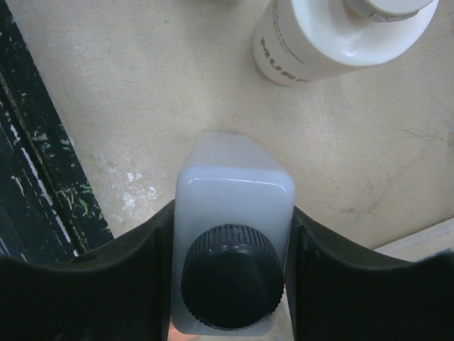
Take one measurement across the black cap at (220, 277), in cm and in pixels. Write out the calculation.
True size ≈ 3.4 cm
Edges: (182, 277), (283, 277)
Apparent size = 283 - 182 = 101 px
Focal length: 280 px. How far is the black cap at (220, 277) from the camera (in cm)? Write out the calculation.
Distance from the camera = focal length × true size / apparent size = 280 × 3.4 / 101 = 9.4 cm
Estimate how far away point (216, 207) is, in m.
0.107
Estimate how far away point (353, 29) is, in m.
0.117
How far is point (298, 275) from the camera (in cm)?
10.3
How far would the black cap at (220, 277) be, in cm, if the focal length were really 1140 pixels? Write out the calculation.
Distance from the camera = focal length × true size / apparent size = 1140 × 3.4 / 101 = 38.4 cm
